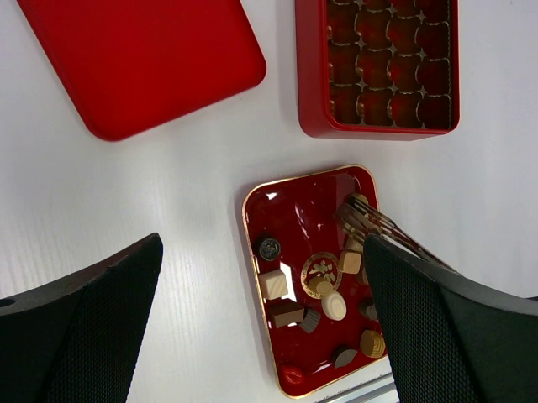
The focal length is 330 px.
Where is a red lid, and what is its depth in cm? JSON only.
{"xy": [139, 63], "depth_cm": 30.5}
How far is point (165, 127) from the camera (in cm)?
31.8
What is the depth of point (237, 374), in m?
0.35
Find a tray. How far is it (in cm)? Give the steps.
Location: (292, 210)
Edge pixels: (303, 176), (344, 376)
Size in pixels = √((344 − 303)² + (376 − 176)²) = 204 px
Physical size ≈ 23.6 cm
Depth = focal length × physical size ÷ size in pixels = 330 × 23.6 ÷ 204 = 38.2 cm
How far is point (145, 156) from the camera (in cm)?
31.1
